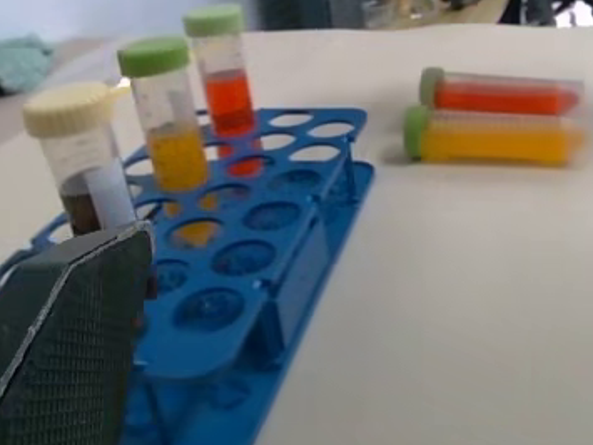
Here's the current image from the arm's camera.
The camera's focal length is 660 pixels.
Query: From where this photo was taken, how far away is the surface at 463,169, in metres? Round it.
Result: 0.41 m
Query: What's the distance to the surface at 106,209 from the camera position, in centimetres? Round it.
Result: 27 cm
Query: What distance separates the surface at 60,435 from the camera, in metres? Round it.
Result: 0.07 m
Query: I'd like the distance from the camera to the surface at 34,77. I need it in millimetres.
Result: 736 mm
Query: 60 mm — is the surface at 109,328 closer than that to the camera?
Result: Nope
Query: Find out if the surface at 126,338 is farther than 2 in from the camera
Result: Yep
